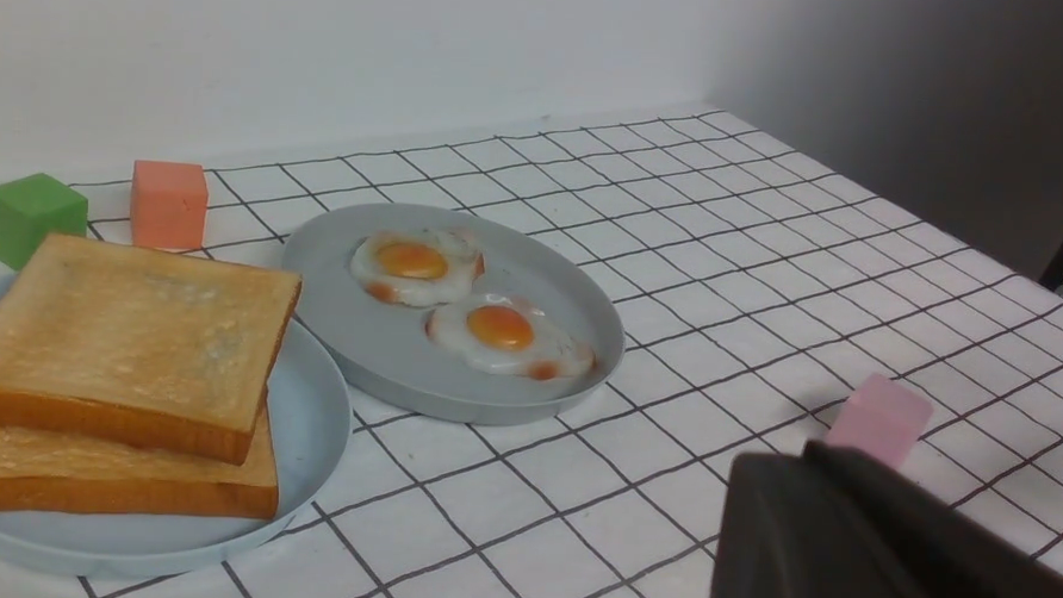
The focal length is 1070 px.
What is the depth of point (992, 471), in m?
0.608
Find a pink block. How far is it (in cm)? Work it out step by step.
Pixel: (884, 413)
Edges: (844, 404), (916, 441)
Size in the image = √((916 - 844)² + (441 - 404)²) = 81 px
Actual size ≈ 4.0 cm
Depth = focal length × actual size / size in the image = 1070 × 4.0 / 81 = 52.8 cm
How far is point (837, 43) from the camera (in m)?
1.094
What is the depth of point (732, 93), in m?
1.030
